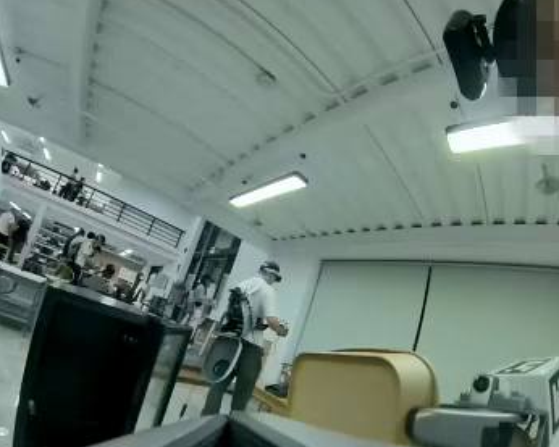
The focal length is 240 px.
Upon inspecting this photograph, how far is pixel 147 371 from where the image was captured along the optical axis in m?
0.641

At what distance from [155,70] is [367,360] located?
2.615m

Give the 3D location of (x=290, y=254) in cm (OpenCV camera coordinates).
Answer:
(19.9, 55.2, 450.9)

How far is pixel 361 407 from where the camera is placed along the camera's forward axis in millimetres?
160

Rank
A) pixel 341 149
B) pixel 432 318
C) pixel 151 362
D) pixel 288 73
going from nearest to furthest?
1. pixel 151 362
2. pixel 288 73
3. pixel 341 149
4. pixel 432 318

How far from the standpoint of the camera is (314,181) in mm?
3017

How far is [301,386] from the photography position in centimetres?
22.9

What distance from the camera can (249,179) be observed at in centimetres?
331.4

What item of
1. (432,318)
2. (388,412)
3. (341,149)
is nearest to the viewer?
(388,412)

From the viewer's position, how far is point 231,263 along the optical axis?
4.706 metres

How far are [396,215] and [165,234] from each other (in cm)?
405.3

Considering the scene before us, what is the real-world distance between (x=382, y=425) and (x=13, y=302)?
399.2cm

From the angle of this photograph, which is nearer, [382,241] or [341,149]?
[341,149]

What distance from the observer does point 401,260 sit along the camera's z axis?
3.374 m

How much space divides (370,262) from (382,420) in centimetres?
378.1

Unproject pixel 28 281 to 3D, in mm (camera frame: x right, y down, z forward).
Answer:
(-3149, 527, 2050)

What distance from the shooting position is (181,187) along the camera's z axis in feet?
12.883

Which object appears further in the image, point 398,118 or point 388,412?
point 398,118

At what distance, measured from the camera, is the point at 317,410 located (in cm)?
19.4

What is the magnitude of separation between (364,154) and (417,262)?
5.844ft

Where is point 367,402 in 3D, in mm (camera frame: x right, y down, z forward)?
(77, 135, 158)

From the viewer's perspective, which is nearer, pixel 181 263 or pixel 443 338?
pixel 443 338

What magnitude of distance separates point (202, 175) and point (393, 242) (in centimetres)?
283.3
